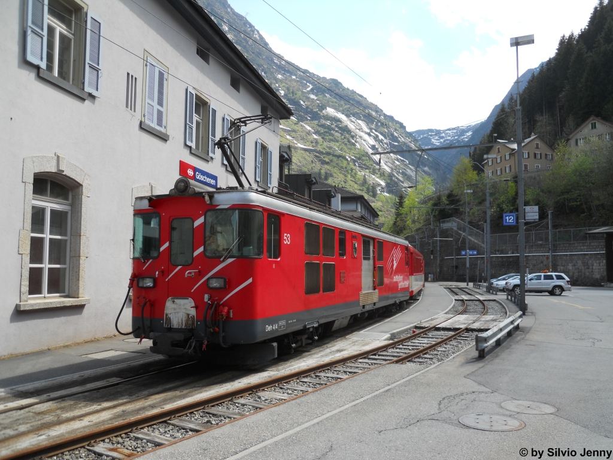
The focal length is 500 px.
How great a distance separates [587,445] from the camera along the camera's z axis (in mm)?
5078

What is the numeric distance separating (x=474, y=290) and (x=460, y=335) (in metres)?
27.6

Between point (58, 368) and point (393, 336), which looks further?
point (393, 336)

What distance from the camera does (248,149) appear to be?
67.3 feet

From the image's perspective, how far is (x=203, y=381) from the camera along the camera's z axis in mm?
8195

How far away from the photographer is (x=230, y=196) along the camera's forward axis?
27.5ft

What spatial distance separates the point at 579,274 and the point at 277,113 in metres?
40.3

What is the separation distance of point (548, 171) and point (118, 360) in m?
75.5

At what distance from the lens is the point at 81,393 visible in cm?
723

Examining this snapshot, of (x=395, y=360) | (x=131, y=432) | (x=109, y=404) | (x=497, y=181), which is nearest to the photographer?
(x=131, y=432)

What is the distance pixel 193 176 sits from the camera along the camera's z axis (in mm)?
16281

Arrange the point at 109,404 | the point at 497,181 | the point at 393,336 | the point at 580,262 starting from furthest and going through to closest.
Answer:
1. the point at 497,181
2. the point at 580,262
3. the point at 393,336
4. the point at 109,404

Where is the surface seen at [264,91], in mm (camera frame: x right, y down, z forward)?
(-1795, -5953, 21609)

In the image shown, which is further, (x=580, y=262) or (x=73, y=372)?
(x=580, y=262)

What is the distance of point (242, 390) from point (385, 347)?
5286 millimetres

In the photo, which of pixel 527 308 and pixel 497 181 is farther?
pixel 497 181

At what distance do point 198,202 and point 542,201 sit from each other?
70.2 metres

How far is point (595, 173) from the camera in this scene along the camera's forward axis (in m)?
61.6

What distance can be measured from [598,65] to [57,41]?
83900 millimetres

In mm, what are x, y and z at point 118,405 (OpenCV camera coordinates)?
(-2490, 2324, 6625)

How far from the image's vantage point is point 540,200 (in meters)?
70.1

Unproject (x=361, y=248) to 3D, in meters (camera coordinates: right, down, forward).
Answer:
(1.52, 0.50, 13.76)

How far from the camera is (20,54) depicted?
986cm
